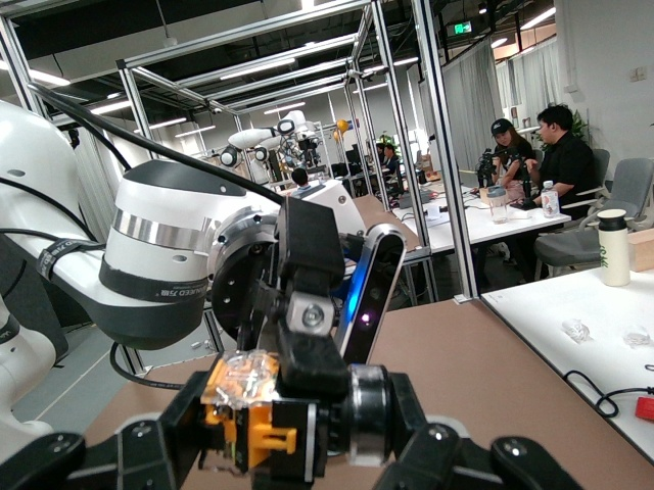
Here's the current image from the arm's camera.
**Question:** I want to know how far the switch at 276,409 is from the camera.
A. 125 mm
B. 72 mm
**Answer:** A

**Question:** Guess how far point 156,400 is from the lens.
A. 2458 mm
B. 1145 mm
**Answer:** B

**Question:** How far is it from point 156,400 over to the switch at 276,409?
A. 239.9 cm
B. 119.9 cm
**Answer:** B

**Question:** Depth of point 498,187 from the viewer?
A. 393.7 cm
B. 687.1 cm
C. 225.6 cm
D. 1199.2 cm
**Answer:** C

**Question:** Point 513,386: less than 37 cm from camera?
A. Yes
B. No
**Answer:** B

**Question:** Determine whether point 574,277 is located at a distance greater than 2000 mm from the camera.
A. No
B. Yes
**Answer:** A

